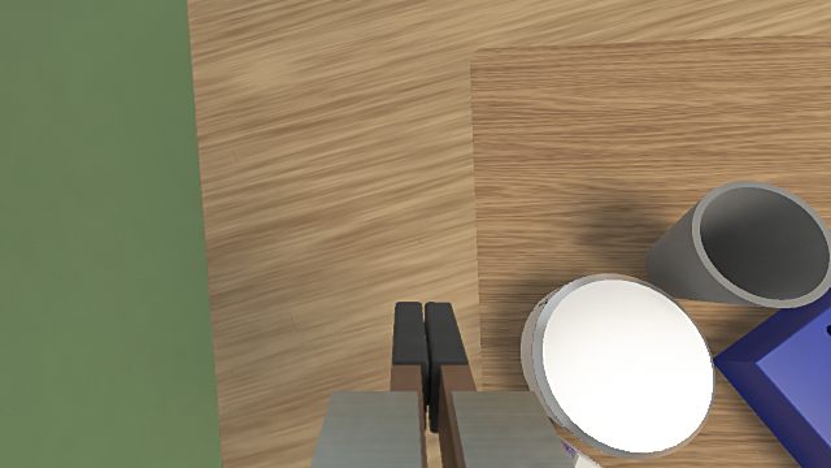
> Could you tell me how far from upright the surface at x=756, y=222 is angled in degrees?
around 10°
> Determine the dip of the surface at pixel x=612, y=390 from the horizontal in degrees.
around 0°
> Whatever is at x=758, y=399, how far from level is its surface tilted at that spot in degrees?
around 90°
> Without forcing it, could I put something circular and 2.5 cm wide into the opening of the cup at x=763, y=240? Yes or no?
yes
